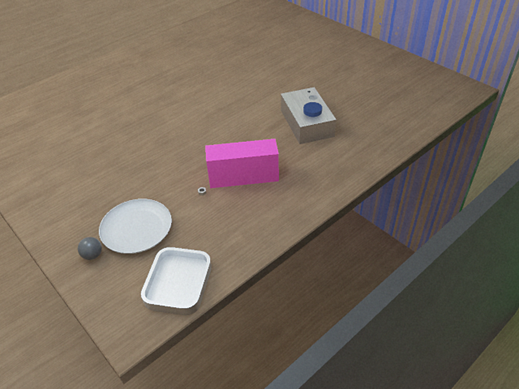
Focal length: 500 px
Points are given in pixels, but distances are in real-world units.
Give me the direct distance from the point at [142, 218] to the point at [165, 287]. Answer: about 18 cm
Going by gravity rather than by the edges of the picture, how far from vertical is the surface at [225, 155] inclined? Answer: about 88 deg
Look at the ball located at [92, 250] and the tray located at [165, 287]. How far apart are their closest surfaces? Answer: about 11 cm
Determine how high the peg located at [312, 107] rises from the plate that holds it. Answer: about 1 cm
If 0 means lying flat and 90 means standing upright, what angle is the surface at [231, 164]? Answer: about 90 deg
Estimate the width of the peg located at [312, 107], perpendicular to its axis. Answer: about 4 cm
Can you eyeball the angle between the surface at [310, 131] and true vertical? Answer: about 0 deg
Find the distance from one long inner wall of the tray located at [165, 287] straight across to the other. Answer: about 9 cm
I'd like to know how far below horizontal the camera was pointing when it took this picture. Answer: about 45 deg
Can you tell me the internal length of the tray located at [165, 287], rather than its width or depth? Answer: about 11 cm
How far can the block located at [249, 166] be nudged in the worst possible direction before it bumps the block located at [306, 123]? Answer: about 9 cm
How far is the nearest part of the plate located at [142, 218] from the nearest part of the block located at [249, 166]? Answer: about 11 cm
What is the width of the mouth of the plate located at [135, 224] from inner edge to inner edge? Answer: about 14 cm
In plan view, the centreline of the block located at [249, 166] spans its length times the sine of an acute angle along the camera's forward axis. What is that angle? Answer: about 7 deg
